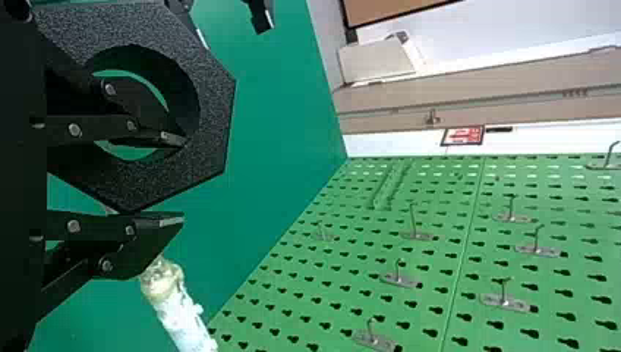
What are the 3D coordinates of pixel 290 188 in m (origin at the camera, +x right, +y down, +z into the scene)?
(-0.067, 0.030, 0.997)

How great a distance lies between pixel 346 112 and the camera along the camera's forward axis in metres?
2.15

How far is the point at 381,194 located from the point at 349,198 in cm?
10.7

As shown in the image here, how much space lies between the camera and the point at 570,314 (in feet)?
1.74

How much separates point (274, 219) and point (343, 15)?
8.326 feet

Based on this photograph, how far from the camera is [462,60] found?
95.52 inches

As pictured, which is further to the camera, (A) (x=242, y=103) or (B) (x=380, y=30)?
(B) (x=380, y=30)

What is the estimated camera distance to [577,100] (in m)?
1.29

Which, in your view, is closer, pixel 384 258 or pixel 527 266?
pixel 527 266

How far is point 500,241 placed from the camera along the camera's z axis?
705 millimetres

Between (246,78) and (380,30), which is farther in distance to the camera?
(380,30)

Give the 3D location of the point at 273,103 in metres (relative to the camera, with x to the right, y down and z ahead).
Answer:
(-0.115, -0.223, 0.934)

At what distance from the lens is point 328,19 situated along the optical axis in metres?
2.72

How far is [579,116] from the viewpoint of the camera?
50.08 inches

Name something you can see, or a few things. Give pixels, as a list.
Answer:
- nut (210,118)

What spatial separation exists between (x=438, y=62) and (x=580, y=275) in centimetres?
238.6

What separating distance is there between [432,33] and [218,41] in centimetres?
227.1

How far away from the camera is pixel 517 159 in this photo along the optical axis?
957mm
